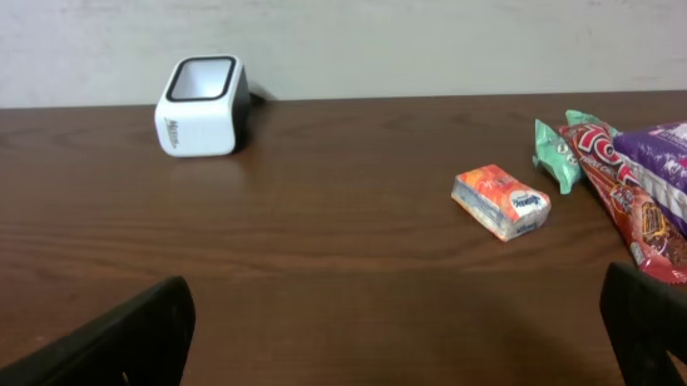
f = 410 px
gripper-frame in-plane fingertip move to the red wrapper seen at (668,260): right 21.4 cm, down 12.7 cm
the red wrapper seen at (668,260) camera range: 30.8 cm
